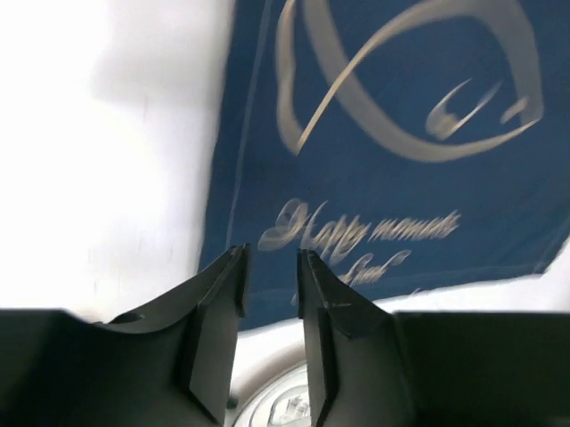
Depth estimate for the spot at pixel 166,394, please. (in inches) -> 2.4 in
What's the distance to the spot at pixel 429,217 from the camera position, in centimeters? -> 31.0 cm
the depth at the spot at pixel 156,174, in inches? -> 7.8 in
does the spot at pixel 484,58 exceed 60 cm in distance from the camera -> no
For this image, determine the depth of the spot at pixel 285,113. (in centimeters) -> 20.7 cm
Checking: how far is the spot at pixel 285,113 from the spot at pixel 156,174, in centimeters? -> 8.3 cm
